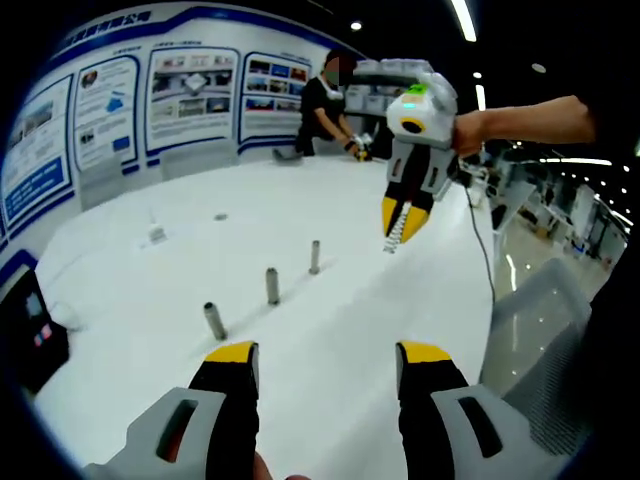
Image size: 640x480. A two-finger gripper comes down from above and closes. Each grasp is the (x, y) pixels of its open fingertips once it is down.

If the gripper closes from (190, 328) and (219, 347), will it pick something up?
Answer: No

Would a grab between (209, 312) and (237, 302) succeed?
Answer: No

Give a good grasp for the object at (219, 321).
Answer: [[201, 329], [230, 318]]

